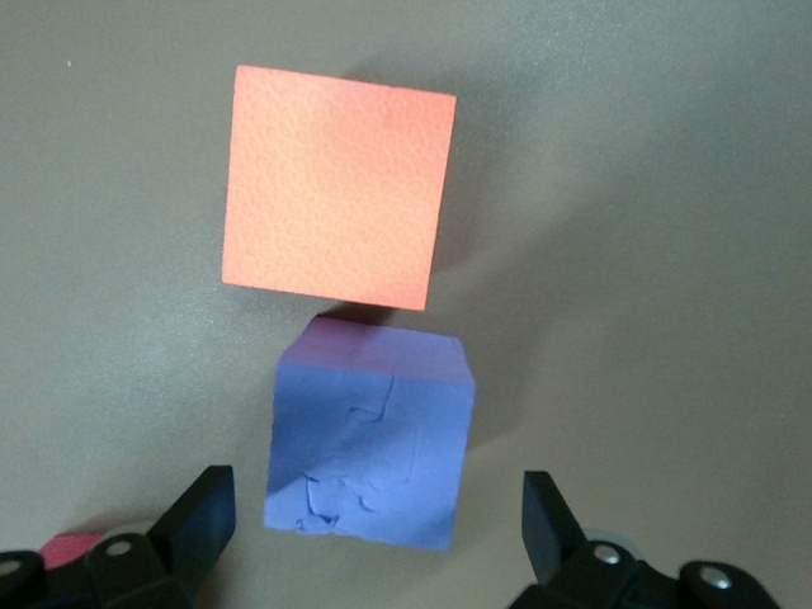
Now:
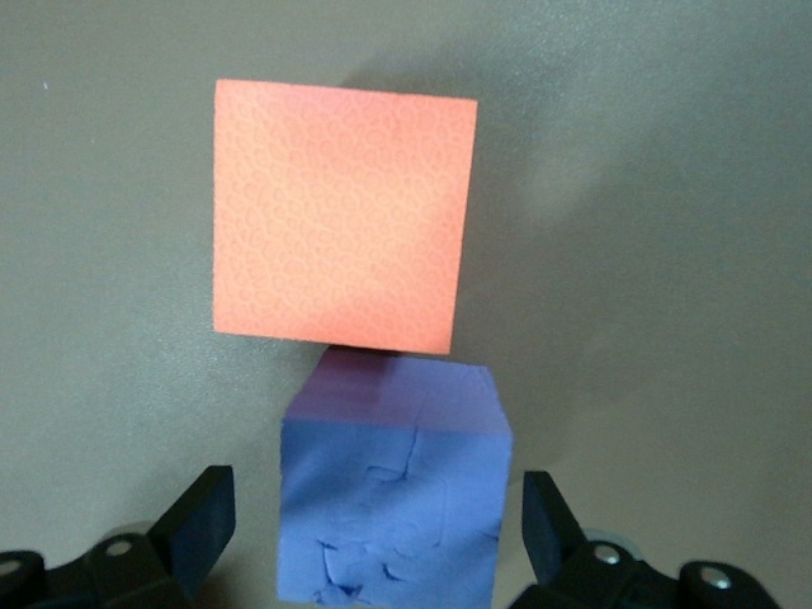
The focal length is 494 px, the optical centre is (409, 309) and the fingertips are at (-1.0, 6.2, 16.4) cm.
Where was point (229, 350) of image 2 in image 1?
[225, 314]
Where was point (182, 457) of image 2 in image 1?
[175, 412]
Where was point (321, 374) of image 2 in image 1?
[310, 334]
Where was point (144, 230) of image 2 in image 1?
[152, 200]
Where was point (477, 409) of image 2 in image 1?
[447, 366]
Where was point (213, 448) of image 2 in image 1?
[205, 405]
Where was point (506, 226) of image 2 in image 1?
[480, 213]
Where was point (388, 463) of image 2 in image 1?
[368, 405]
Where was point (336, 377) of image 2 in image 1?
[324, 336]
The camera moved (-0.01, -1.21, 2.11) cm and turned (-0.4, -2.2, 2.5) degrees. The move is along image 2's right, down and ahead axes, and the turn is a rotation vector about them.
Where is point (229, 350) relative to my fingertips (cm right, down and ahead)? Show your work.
Match in image 1: (225, 314)
Lens distortion: small
Without the rotation = (225, 314) rotated by (0.4, 2.2, -2.5) degrees = (247, 318)
Disparity in y = 318 − 350 = -32 px
Pixels from centre = 318 − 309 = 9 px
Depth = (focal length × move down − pixels from centre × move ahead) ÷ disparity = (494 × (-1.21) − 9 × 2.11) ÷ (-32) = (-597.74 − 18.99) ÷ (-32) = -616.73 ÷ (-32) = 19.3 cm
Right of the camera = (x − centre x) × depth ÷ focal length = (229 − 409) × 19.3 ÷ 494 = -7.0 cm
Down from the camera = (y − centre y) × depth ÷ focal length = (350 − 309) × 19.3 ÷ 494 = 1.6 cm
Offset = (right, down, depth) − fingertips = (-7.0, 1.6, 19.3) − (-1.0, 6.2, 16.4) = (-6.0, -4.6, 2.9) cm
Would the fingertips close on that exact spot? no
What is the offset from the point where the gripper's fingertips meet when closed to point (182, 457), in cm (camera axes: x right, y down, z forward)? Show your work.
Match in image 1: (175, 412)
Lens distortion: small
Without the rotation = (175, 412) rotated by (0.4, 2.2, -2.5) degrees = (203, 416)
Disparity in y = 416 − 457 = -41 px
Pixels from centre = 416 − 309 = 107 px
Depth = (focal length × move down − pixels from centre × move ahead) ÷ disparity = (494 × (-1.21) − 107 × 2.11) ÷ (-41) = (-597.74 − 225.77) ÷ (-41) = -823.51 ÷ (-41) = 20.1 cm
Right of the camera ≈ -9.4 cm
Down from the camera ≈ 6.1 cm
Offset = (right, down, depth) − fingertips = (-9.4, 6.1, 20.1) − (-1.0, 6.2, 16.4) = (-8.4, -0.1, 3.7) cm
Would the fingertips close on that exact spot? no
